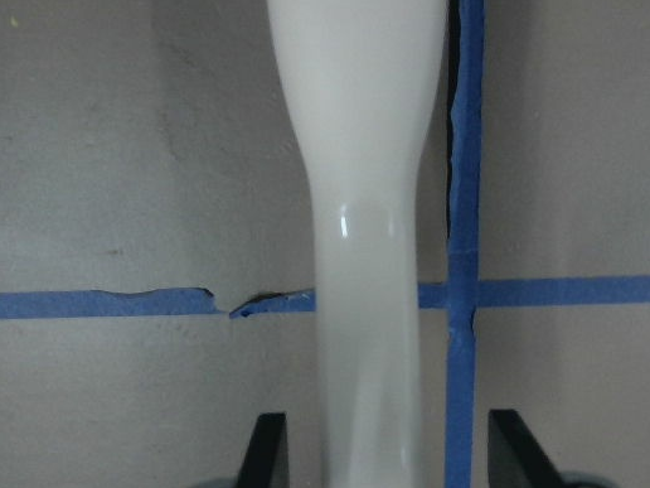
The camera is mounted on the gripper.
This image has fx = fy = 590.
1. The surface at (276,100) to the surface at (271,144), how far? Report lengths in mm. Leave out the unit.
14
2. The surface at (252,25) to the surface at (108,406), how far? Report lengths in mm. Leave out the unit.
144
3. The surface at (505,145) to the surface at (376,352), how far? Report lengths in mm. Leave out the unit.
84
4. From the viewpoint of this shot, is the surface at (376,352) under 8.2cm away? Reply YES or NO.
NO
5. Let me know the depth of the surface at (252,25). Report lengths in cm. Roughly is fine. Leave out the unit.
17
